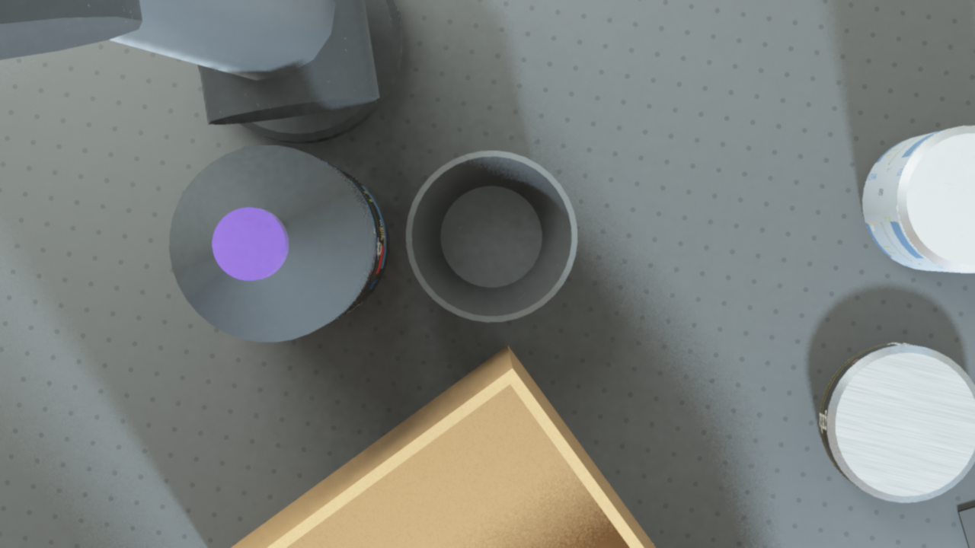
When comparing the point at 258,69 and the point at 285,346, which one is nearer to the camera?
the point at 258,69

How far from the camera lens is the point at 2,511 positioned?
1212 mm

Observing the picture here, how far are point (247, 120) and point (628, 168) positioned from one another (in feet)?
0.75

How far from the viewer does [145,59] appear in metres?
1.21

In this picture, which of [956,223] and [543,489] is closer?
[956,223]

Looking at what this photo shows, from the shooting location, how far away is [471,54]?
47.59 inches

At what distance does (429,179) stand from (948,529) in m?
0.35

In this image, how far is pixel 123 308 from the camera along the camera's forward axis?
1211mm

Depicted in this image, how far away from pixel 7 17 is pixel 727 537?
70.9cm

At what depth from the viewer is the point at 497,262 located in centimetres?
120.6

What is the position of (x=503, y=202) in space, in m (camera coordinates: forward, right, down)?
(1.206, 0.009, -0.039)

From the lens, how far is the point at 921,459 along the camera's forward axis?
3.862 ft

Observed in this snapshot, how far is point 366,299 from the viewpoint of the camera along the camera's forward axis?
1.20 metres

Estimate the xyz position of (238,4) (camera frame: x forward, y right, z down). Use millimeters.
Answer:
(849, -96, -104)

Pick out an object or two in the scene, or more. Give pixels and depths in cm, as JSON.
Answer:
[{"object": "can", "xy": [899, 422], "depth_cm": 117.7}, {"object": "bottle", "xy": [276, 243], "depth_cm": 89.9}]

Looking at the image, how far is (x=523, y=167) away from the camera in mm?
1136

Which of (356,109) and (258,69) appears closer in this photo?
(258,69)

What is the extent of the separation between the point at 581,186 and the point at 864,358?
180 mm
